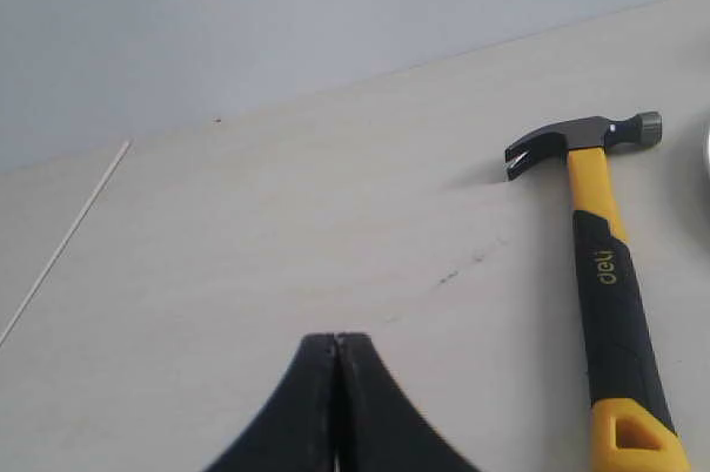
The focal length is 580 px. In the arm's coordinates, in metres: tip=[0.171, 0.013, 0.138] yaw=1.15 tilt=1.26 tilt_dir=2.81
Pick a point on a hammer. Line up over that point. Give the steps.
Hammer: at (641, 464)
Going straight down, the gripper lands: below the image
Gap right in the image: about 0.084 m
Gap up in the image: about 0.047 m
Image right, in the arm's axes = (cos(yaw), sin(yaw)) = (cos(1.15), sin(1.15)) = (0.408, 0.913)
Image up, in the arm's axes = (-sin(yaw), cos(yaw)) = (-0.913, 0.408)
Move = gap right * image right + gap up * image up = 0.084 * (0.408, 0.913) + 0.047 * (-0.913, 0.408) = (-0.009, 0.096) m
Goal = tip + move = (0.171, 0.013) + (-0.009, 0.096) = (0.162, 0.109) m
Distance to move = sqrt((-0.009)^2 + 0.096^2) = 0.096 m
Lined up to begin with (within 0.02 m)? 0.096 >= 0.02, so no
